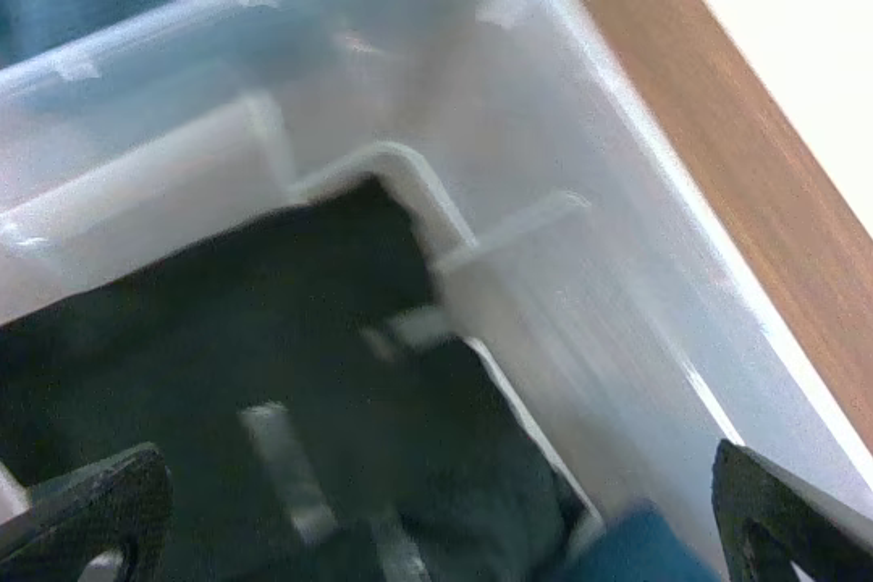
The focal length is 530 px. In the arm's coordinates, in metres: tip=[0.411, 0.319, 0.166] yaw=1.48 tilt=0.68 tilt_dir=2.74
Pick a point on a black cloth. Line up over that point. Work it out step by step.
Black cloth: pixel (217, 333)
Where the gripper would land: (352, 443)
Error right in the image ~ -0.049 m
Error up in the image ~ 0.038 m
Image right, in the arm's axes = (cos(yaw), sin(yaw)) = (cos(1.48), sin(1.48)) = (0.091, 0.996)
Image up, in the arm's axes = (-sin(yaw), cos(yaw)) = (-0.996, 0.091)
Move = error right * image right + error up * image up = -0.049 * (0.091, 0.996) + 0.038 * (-0.996, 0.091) = (-0.042, -0.045) m
Target = tip + move = (0.411, 0.319) + (-0.042, -0.045) = (0.369, 0.274) m
Distance to move = sqrt((-0.042)**2 + (-0.045)**2) = 0.062 m
Already lined up (within 0.02 m)? 0.062 >= 0.02, so no
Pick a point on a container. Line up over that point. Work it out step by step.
Container: pixel (188, 122)
Where the gripper would land: (352, 443)
Error right in the image ~ -0.061 m
Error up in the image ~ 0.103 m
Image right, in the arm's axes = (cos(yaw), sin(yaw)) = (cos(1.48), sin(1.48)) = (0.091, 0.996)
Image up, in the arm's axes = (-sin(yaw), cos(yaw)) = (-0.996, 0.091)
Move = error right * image right + error up * image up = -0.061 * (0.091, 0.996) + 0.103 * (-0.996, 0.091) = (-0.108, -0.051) m
Target = tip + move = (0.411, 0.319) + (-0.108, -0.051) = (0.303, 0.268) m
Distance to move = sqrt((-0.108)**2 + (-0.051)**2) = 0.119 m
Already lined up (within 0.02 m)? 0.119 >= 0.02, so no
